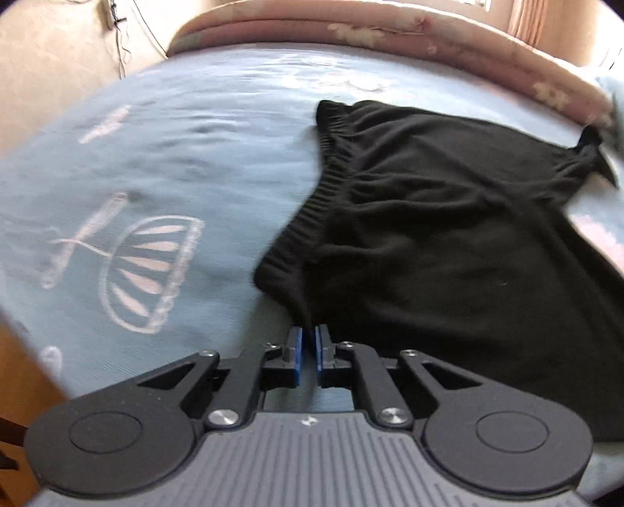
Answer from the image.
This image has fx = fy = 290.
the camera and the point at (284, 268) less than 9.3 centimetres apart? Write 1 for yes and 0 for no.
0
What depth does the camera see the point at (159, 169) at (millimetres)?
242 millimetres
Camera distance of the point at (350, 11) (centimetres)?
65.5 centimetres
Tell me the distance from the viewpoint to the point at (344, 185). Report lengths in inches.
8.7 inches
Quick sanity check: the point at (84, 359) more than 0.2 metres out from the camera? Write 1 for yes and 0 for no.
0
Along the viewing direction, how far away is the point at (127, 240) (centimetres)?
18.5 centimetres
